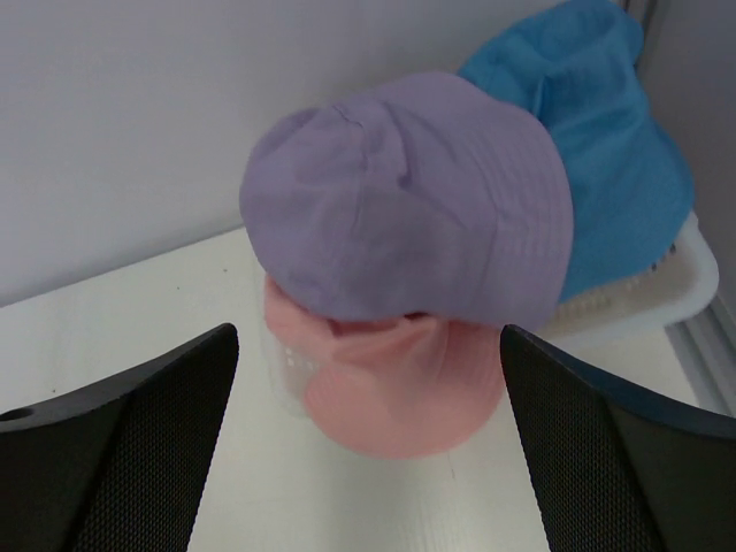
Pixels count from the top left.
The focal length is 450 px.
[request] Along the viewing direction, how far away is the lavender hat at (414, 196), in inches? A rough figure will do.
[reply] About 9in.
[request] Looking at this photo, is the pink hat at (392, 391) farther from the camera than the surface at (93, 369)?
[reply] no
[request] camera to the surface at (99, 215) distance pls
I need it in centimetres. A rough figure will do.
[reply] 53cm.
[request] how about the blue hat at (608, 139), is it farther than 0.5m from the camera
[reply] no
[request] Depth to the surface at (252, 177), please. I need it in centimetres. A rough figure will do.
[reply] The depth is 28cm.
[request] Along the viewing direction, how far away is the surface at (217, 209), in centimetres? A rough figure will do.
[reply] I'd say 56cm.
